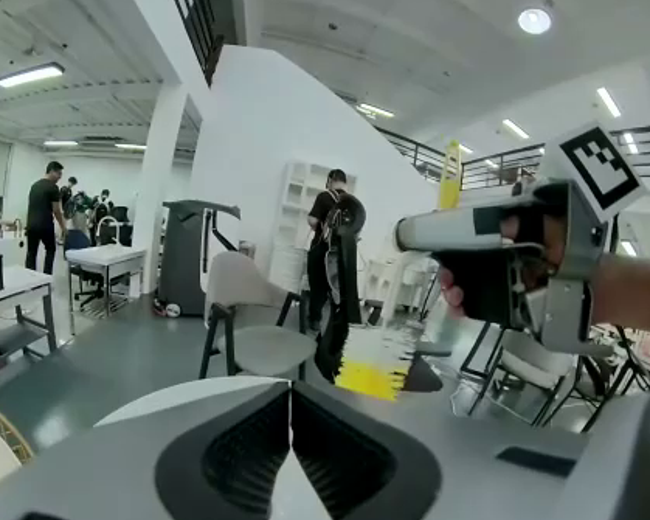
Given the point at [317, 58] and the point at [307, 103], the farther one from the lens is the point at [317, 58].
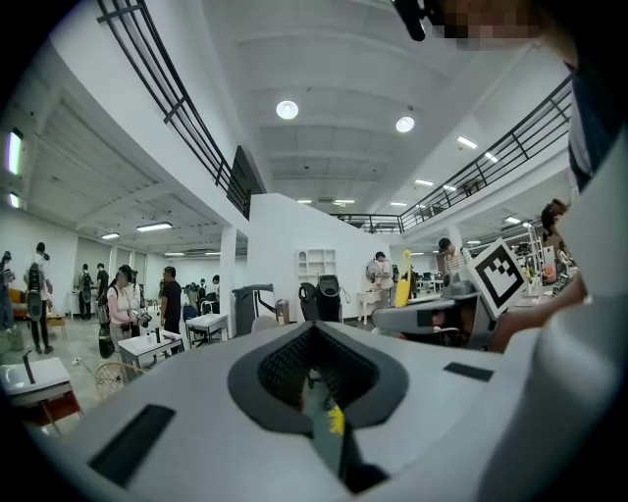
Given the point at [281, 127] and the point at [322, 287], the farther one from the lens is the point at [281, 127].
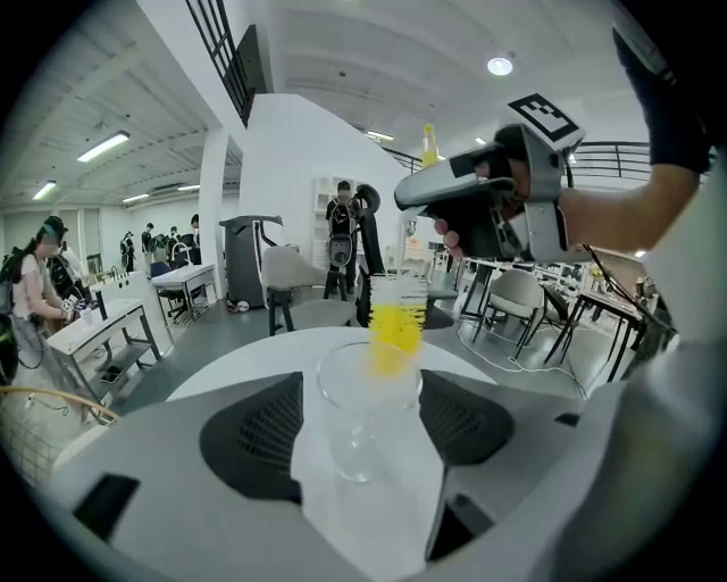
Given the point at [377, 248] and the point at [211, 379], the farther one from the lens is the point at [377, 248].
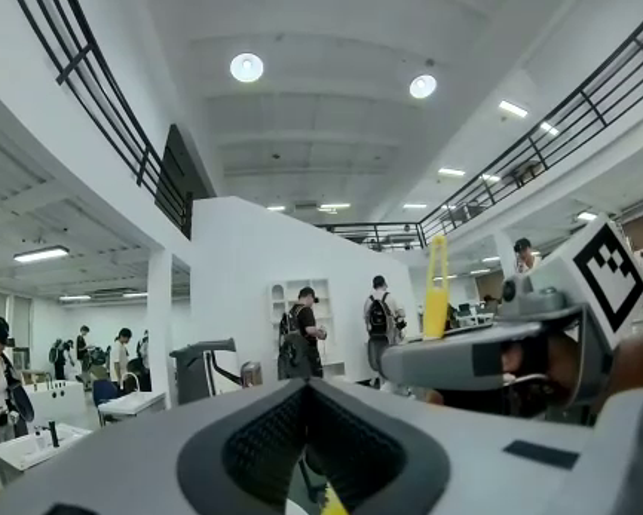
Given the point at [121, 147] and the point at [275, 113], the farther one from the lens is the point at [275, 113].
